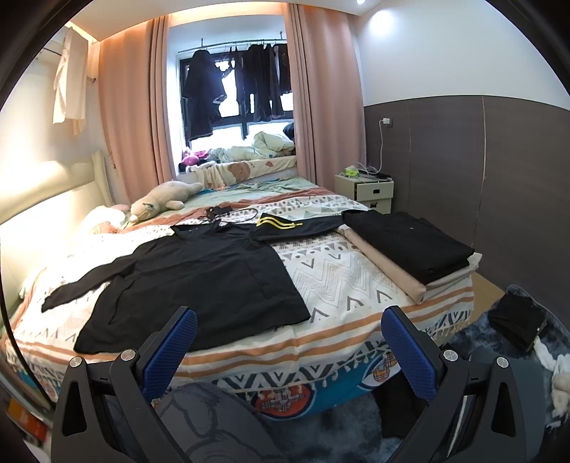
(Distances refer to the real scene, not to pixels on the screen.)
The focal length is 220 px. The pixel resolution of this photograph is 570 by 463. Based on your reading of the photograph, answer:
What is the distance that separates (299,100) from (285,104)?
0.533 metres

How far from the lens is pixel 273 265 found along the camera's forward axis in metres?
0.588

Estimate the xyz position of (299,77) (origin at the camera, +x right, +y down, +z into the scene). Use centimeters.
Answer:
(9.6, -145.9, 150.1)

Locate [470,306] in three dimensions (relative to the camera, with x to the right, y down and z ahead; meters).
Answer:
(0.573, 0.193, 0.496)

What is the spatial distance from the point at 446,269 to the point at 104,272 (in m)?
1.070

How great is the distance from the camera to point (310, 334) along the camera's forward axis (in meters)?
0.388

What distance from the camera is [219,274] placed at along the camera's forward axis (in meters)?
0.566

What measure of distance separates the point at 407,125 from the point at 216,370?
195.3 cm

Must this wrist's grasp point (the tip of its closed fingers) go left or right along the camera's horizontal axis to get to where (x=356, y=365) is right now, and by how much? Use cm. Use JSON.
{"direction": "right", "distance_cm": 15.2}

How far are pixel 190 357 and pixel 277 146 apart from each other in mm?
1970

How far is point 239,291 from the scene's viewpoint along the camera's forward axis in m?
0.497

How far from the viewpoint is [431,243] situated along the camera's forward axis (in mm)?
486

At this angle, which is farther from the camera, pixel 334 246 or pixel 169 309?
pixel 334 246

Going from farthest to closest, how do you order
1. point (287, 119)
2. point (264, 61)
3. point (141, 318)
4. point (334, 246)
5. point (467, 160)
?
point (287, 119) → point (264, 61) → point (467, 160) → point (334, 246) → point (141, 318)

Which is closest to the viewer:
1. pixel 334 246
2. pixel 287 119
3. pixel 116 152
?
pixel 334 246

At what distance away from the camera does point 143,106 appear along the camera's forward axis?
1301 millimetres

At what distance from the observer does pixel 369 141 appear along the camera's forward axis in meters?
1.933

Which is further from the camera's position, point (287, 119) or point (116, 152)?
point (287, 119)

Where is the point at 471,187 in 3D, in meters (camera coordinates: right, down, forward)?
(1.167, -0.372, 1.000)

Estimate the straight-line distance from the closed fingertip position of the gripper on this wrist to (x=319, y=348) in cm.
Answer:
30.5

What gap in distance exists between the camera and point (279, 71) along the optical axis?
1779 mm

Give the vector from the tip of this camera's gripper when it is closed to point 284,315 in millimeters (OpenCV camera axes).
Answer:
(-8, 99, 284)

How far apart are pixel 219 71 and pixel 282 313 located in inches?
101.16

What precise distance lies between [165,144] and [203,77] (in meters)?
0.844

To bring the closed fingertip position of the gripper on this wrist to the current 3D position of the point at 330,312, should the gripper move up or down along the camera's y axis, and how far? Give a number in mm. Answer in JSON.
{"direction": "down", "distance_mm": 99}

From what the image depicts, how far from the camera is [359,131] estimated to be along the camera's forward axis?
6.229 feet

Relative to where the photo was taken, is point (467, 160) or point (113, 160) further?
point (113, 160)
